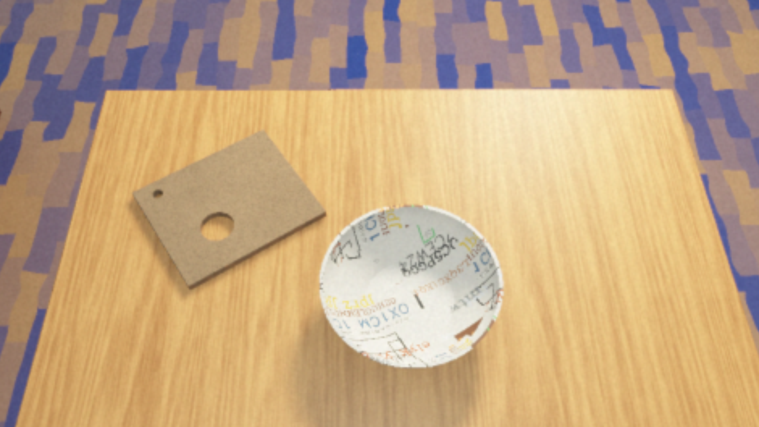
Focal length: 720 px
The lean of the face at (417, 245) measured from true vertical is 51°.
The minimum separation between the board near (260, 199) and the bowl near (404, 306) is 6.3 cm.
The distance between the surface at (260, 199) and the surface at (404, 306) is 19.5 cm.
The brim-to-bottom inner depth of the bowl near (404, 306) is 4.2 cm.
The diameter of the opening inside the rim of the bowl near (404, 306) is 16.4 cm.
